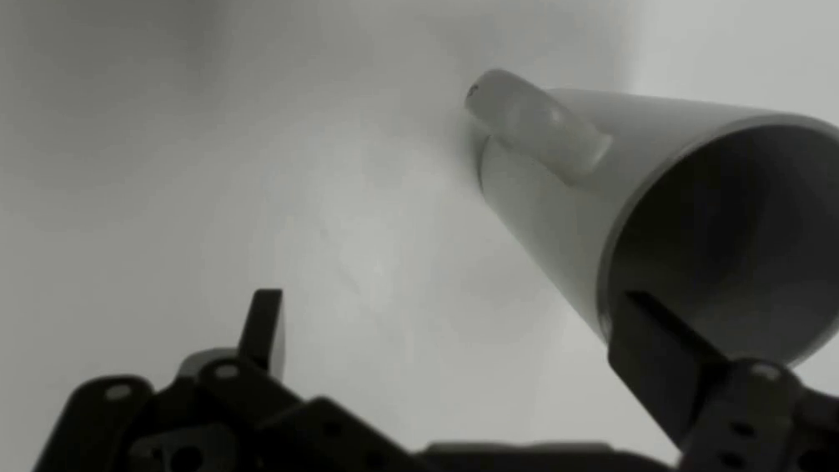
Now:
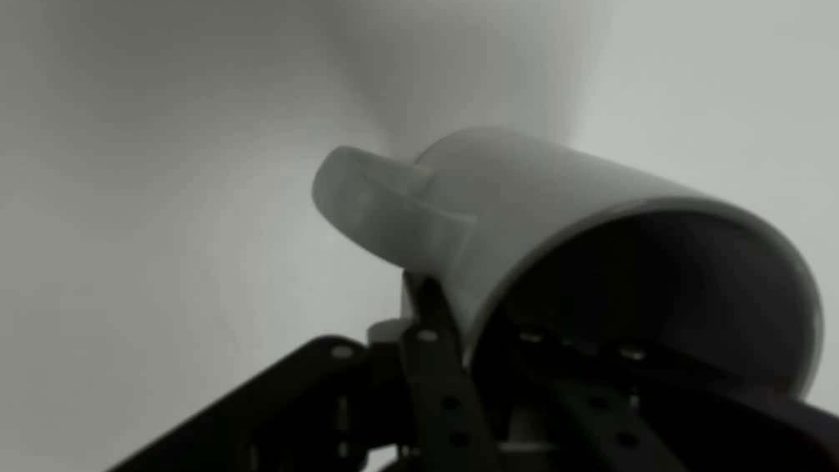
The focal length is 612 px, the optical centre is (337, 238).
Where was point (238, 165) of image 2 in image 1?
[345, 125]
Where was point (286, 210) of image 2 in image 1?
[390, 160]
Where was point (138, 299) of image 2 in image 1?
[270, 258]
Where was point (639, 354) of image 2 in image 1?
on the gripper
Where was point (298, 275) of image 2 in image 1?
[407, 217]
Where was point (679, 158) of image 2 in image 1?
[739, 60]
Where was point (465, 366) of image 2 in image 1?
on the gripper
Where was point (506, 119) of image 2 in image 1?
[577, 48]
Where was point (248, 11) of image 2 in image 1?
out of view
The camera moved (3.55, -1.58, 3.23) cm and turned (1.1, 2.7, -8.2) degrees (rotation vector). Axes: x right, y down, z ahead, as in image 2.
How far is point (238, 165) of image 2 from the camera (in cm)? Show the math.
In image 1: (345, 125)
Lens distortion: small
Without the rotation = (345, 125) rotated by (-1.1, -2.7, 8.2) degrees = (331, 137)
Shift in x = 331 - 238 = 93 px
Pixels from centre = 331 - 337 = -6 px
Depth = (focal length · move right - pixels from centre · move ahead) / shift = (612 · 3.55 - (-6) · 3.23) / 93 = (2172.6 - (-19.38)) / 93 = 2191.98 / 93 = 23.6 cm
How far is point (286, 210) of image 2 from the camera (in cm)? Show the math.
In image 1: (390, 160)
Lens distortion: small
Without the rotation = (390, 160) rotated by (-1.1, -2.7, 8.2) degrees = (371, 178)
Shift in x = 371 - 286 = 85 px
Pixels from centre = 371 - 337 = 34 px
Depth = (focal length · move right - pixels from centre · move ahead) / shift = (612 · 3.55 - 34 · 3.23) / 85 = (2172.6 - 109.82) / 85 = 2062.78 / 85 = 24.3 cm
